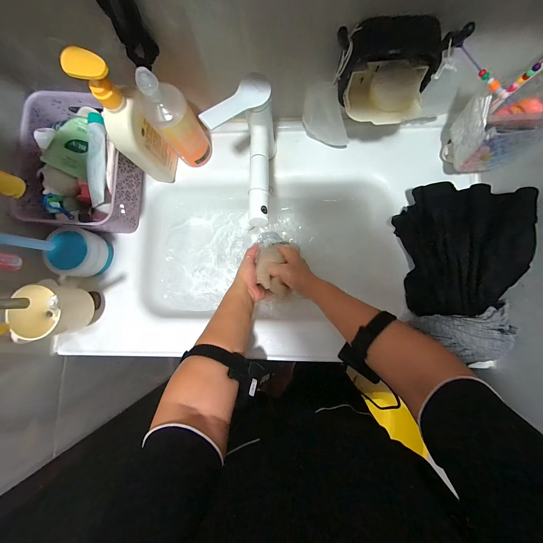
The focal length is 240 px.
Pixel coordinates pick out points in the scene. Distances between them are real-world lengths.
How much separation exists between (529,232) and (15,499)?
3.069ft

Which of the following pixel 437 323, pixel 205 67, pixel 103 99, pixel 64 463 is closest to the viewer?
pixel 103 99

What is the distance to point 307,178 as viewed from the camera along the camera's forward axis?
20.55 inches

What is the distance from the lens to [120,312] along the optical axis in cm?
48.3

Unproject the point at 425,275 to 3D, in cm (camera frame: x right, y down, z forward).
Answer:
(26.7, 0.7, 41.4)

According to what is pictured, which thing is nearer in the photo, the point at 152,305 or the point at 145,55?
the point at 145,55

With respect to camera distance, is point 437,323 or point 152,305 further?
point 152,305

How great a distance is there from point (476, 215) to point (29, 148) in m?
0.748

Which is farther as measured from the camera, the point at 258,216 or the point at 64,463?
the point at 64,463

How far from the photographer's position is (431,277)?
40.6 cm

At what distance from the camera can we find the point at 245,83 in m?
0.322

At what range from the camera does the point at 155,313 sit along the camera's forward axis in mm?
504

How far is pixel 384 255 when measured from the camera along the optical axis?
49.0 cm

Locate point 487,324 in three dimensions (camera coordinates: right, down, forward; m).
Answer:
(0.335, 0.082, 0.371)

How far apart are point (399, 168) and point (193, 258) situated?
0.493 meters

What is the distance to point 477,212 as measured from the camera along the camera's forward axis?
363mm

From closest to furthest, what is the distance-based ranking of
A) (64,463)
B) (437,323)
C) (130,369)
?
1. (437,323)
2. (64,463)
3. (130,369)

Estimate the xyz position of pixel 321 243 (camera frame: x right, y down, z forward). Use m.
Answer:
(0.117, -0.064, 0.559)

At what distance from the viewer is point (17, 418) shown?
404 millimetres

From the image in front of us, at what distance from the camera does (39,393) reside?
0.440 meters

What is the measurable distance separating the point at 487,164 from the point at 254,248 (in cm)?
42.8

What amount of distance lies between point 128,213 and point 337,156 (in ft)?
1.432

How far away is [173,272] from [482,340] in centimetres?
58.7
